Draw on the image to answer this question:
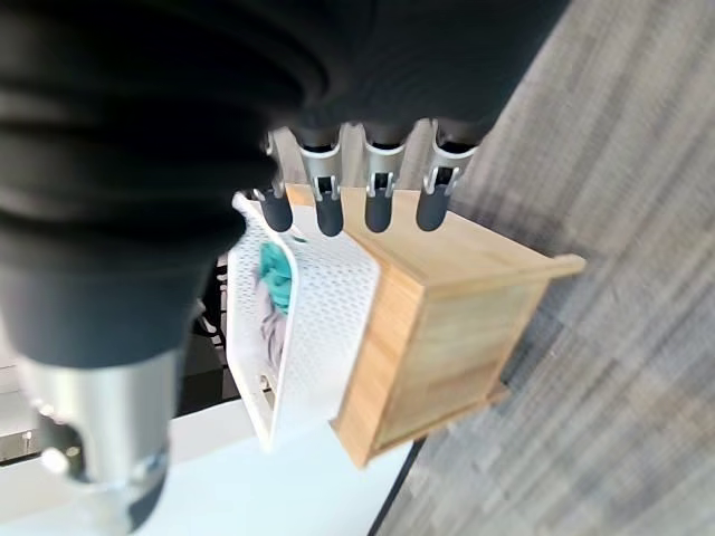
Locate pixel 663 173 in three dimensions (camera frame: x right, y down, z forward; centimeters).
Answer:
(43.1, -14.9, 47.2)

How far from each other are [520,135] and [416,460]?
33.12 inches

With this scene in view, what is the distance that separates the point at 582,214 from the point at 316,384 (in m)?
0.488

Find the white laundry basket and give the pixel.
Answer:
(318,325)

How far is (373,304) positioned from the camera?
18.60 inches

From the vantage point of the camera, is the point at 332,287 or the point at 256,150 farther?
the point at 332,287

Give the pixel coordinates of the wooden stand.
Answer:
(446, 325)

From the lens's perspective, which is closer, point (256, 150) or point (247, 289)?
point (256, 150)

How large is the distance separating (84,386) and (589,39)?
0.703 meters

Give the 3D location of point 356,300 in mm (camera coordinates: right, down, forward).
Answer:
(21, 21, 461)

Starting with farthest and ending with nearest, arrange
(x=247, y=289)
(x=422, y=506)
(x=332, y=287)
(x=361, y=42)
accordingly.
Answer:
(x=422, y=506)
(x=247, y=289)
(x=332, y=287)
(x=361, y=42)

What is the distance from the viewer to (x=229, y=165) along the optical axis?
58mm

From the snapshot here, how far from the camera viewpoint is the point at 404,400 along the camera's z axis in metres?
0.529

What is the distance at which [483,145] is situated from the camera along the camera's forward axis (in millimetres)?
662

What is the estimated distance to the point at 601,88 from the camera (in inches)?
19.95

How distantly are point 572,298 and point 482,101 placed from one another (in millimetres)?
620

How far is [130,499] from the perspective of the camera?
2.82 inches

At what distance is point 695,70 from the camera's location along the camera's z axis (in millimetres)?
424

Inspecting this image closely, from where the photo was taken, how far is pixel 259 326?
0.621 meters
